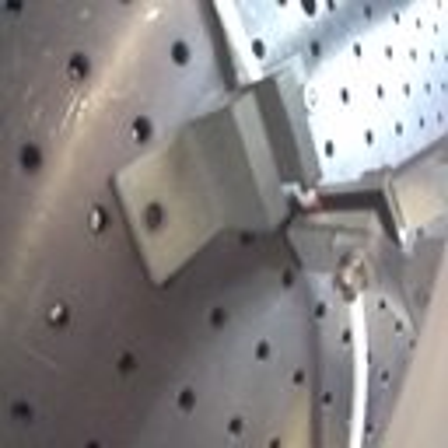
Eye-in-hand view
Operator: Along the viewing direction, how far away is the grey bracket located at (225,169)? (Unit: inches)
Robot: 4.2 in.
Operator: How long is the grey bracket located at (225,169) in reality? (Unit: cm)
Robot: 5.8 cm.
